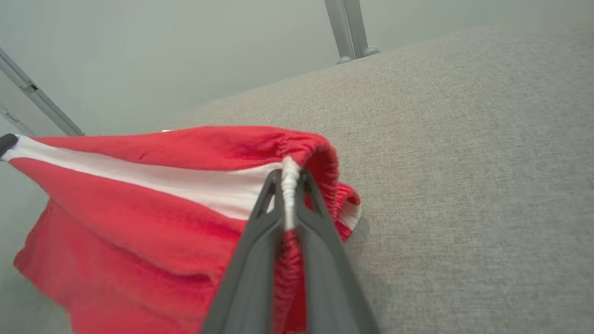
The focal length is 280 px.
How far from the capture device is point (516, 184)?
16.4 centimetres

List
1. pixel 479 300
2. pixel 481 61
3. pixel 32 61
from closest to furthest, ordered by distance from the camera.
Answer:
pixel 479 300, pixel 481 61, pixel 32 61

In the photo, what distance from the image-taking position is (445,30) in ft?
2.02

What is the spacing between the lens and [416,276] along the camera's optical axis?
150 mm

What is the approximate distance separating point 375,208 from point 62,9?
2.961 feet

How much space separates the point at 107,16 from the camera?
64.6 centimetres

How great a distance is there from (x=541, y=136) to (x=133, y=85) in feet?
2.98

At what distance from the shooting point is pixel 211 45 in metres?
0.68

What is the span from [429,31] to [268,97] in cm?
47.2

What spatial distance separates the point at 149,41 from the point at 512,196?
809 millimetres

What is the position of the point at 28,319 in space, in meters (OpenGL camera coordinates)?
(-0.244, -0.140, -0.234)

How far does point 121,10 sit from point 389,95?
0.72 metres

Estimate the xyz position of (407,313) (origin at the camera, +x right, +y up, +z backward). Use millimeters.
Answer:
(54, -72, -141)

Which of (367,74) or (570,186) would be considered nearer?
(570,186)

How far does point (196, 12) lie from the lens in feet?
2.06

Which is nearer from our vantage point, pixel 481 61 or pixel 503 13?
pixel 481 61

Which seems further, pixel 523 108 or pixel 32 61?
pixel 32 61

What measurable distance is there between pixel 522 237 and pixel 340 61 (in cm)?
61.3

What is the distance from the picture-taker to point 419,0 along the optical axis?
0.58 metres

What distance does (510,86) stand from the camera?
0.22 m

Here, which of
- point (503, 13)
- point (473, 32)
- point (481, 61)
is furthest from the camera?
point (503, 13)

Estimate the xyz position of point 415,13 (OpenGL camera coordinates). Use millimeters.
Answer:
(260, 336, -601)

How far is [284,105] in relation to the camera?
0.33 metres
